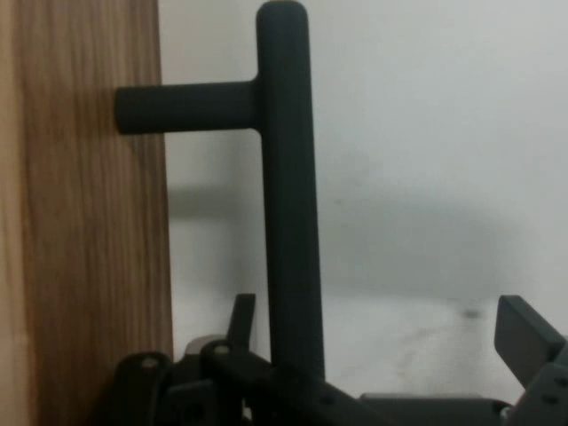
In three-dimensional space, how far apart are the spot at (x=510, y=133) and the spot at (x=327, y=217)? (Unit: centimeters) Reply in plain English.
I'd say 8.2 centimetres.
Guess how far the spot at (x=450, y=220) is from the lens. (Unit: centimeters) Reply in plain English.
Estimated at 22.3 centimetres.
Camera-to-spot at (x=207, y=187) range? (Unit: centimeters) Reply in plain English.
That's 22.7 centimetres.
If I'm looking through this camera, how far away is the spot at (x=396, y=240)? (Unit: centimeters) Reply in plain English.
The depth is 22.4 centimetres.
How far into the scene is the spot at (x=510, y=133), counting from the camera? (Unit: centimeters) Reply in plain English.
The spot at (x=510, y=133) sits about 22.1 centimetres away.
Can you estimate how far the spot at (x=194, y=248) is from the spot at (x=207, y=187)? (Unit: centimeters) Reply in plain English.
Roughly 2.6 centimetres.
